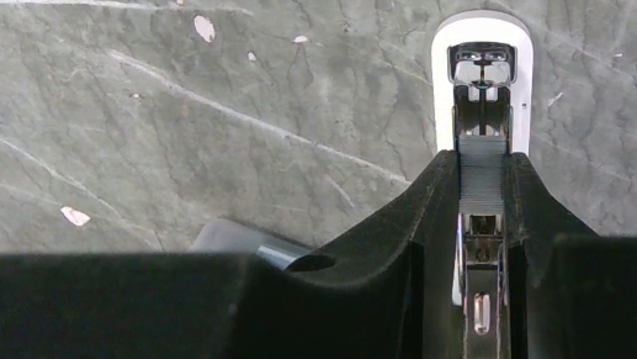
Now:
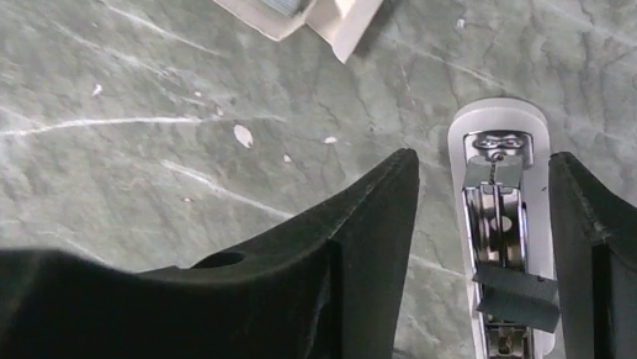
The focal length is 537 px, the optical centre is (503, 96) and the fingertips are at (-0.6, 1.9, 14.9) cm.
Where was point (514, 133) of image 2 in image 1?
[498, 46]
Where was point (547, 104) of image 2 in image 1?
[530, 16]
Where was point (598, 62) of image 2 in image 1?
out of view
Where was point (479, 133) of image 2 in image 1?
[464, 44]
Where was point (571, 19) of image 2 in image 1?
out of view
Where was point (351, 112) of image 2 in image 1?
[326, 11]
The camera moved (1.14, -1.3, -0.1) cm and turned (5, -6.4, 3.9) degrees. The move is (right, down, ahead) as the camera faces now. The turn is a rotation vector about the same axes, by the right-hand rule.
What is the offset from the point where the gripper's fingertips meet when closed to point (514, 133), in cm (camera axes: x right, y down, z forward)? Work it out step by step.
Same point in image 1: (498, 46)
Lens distortion: small
With the camera's turn undone = (498, 46) rotated by (-5, 6.4, -3.9) degrees = (556, 91)
Shift in x = 556 - 514 = 42 px
Pixels from centre = 556 - 503 = 53 px
Depth = (focal length · move right - pixels from centre · move ahead) / shift = (537 · 1.14 - 53 · (-0.1)) / 42 = (612.18 - (-5.3)) / 42 = 617.48 / 42 = 14.7 cm
Right of the camera = (x - centre x) · depth / focal length = (514 - 503) · 14.7 / 537 = 0.3 cm
Down from the camera = (y - centre y) · depth / focal length = (133 - 96) · 14.7 / 537 = 1.0 cm
From the fingertips = (right, down, depth) - fingertips = (0.3, 1.0, 14.7) - (-0.6, 1.9, 14.9) = (0.9, -0.9, -0.2) cm
Is that point where the fingertips would close? yes
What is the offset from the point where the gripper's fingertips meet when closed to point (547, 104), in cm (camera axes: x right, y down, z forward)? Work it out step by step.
Same point in image 1: (530, 16)
Lens distortion: small
With the camera's turn undone = (530, 16) rotated by (-5, 6.4, -3.9) degrees = (586, 59)
Shift in y = 59 - 104 = -45 px
Pixels from centre = 59 - 96 = -37 px
Depth = (focal length · move down - pixels from centre · move ahead) / shift = (537 · (-1.3) - (-37) · (-0.1)) / (-45) = (-698.1 - 3.7) / (-45) = -701.8 / (-45) = 15.6 cm
Right of the camera = (x - centre x) · depth / focal length = (547 - 503) · 15.6 / 537 = 1.3 cm
Down from the camera = (y - centre y) · depth / focal length = (104 - 96) · 15.6 / 537 = 0.2 cm
From the fingertips = (right, down, depth) - fingertips = (1.3, 0.2, 15.6) - (-0.6, 1.9, 14.9) = (1.9, -1.7, 0.7) cm
Is that point where the fingertips would close? no
